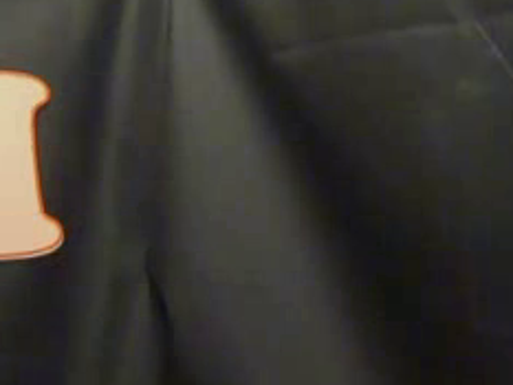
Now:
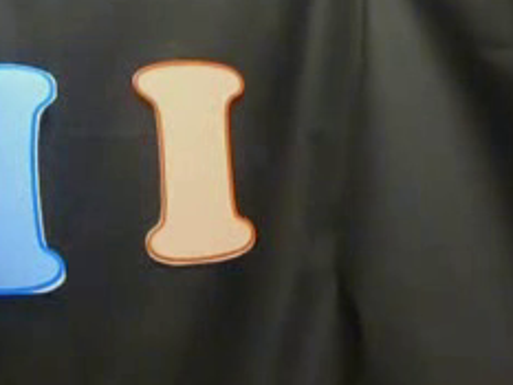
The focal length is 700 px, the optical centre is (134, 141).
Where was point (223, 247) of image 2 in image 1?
[32, 245]
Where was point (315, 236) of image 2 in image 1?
[127, 239]
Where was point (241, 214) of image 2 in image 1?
[48, 214]
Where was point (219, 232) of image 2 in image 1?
[27, 230]
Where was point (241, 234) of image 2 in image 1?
[49, 233]
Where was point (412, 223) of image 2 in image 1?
[213, 218]
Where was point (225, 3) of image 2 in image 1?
[37, 20]
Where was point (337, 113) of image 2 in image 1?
[142, 121]
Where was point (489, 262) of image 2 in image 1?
[286, 249]
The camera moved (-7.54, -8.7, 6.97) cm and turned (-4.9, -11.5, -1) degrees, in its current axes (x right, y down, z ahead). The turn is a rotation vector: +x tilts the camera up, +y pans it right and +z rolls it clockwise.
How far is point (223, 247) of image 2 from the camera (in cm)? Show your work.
Same point in image 1: (32, 245)
Lens distortion: too large to triangulate
Depth: about 100.2 cm
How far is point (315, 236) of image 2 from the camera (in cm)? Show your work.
Same point in image 1: (127, 239)
Lens distortion: too large to triangulate
Depth: about 107.8 cm
